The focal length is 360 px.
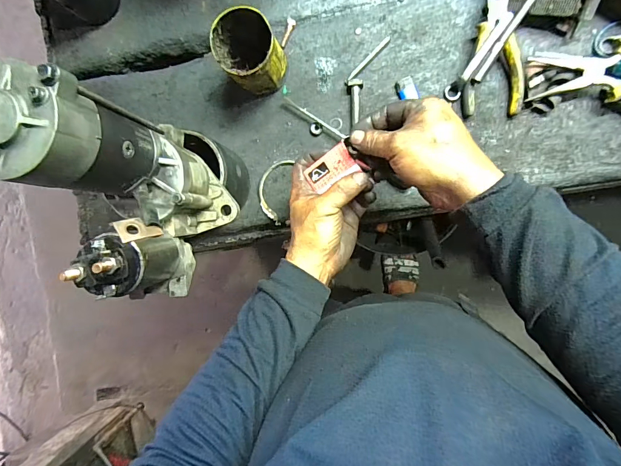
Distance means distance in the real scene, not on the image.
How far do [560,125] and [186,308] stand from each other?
117.5 centimetres

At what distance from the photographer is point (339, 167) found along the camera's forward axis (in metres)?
0.40

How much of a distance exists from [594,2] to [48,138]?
565 millimetres

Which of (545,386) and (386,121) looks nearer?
(545,386)

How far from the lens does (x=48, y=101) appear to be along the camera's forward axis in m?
0.22

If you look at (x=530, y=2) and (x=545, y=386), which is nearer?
(x=545, y=386)

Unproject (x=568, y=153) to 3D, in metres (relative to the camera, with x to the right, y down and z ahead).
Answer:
(0.331, -0.103, 0.484)

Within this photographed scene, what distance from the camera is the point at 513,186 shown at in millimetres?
289

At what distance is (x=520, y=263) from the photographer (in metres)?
0.29

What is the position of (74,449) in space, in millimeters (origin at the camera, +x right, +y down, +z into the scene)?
(-691, 631, 1008)

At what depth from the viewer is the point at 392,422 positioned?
0.815 ft

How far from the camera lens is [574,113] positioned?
0.48 meters

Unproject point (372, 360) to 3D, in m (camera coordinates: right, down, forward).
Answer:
(0.048, 0.100, 0.285)

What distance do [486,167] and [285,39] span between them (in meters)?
0.35

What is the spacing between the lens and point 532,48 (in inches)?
18.85

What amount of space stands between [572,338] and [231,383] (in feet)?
0.93

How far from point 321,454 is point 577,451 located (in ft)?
0.49

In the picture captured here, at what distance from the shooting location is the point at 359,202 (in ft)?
1.40

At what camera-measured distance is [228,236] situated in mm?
553

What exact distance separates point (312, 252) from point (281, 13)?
1.154 ft

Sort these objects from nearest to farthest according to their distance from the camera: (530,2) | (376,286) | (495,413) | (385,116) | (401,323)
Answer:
(495,413) < (401,323) < (385,116) < (530,2) < (376,286)

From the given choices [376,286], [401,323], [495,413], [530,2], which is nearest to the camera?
[495,413]

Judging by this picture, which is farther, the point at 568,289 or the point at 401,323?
the point at 401,323
